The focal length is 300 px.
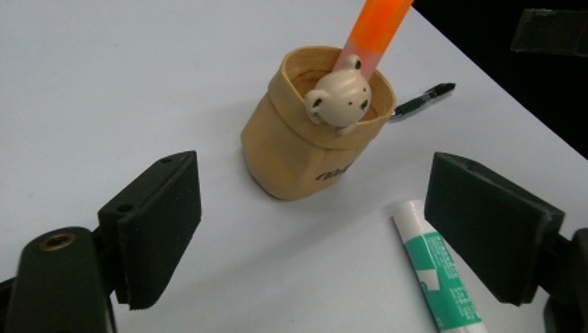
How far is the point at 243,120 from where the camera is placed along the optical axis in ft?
0.790

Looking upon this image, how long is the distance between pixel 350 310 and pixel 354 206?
2.92 inches

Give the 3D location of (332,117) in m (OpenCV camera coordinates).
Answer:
(0.018, -0.023, 0.140)

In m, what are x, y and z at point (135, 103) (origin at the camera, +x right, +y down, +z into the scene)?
(-0.115, -0.046, 0.216)

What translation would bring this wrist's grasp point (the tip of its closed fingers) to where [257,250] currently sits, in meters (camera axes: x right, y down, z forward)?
(-0.032, 0.049, 0.072)

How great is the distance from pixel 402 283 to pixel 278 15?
1.009 feet

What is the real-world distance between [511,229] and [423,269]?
13.6 centimetres

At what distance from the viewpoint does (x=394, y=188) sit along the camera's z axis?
25.3cm

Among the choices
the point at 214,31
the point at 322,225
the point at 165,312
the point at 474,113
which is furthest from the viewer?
the point at 474,113

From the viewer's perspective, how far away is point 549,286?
0.223ft

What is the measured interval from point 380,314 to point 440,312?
36mm

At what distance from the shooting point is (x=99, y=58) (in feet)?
0.746

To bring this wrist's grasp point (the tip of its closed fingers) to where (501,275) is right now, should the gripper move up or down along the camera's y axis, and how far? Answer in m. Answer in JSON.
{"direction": "down", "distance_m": 0.026}

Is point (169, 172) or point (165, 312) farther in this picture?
point (165, 312)

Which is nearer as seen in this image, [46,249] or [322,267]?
[46,249]

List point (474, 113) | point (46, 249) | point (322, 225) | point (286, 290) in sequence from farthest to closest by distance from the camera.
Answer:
point (474, 113) > point (322, 225) > point (286, 290) > point (46, 249)

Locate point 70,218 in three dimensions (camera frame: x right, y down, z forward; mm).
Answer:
(-120, 28, 160)

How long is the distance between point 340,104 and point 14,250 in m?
0.170

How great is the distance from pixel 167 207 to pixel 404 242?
0.589 feet

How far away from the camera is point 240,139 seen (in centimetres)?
22.8

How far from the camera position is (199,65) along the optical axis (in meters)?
0.259

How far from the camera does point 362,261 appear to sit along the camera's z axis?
0.203 m

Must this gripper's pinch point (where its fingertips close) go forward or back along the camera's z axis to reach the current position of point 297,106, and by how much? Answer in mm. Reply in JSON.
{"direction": "forward", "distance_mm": 45}

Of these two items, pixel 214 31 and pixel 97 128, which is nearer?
pixel 97 128

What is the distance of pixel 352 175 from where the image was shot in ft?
0.804

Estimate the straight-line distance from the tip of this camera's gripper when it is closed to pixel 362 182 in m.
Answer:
0.141

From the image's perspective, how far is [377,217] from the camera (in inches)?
9.04
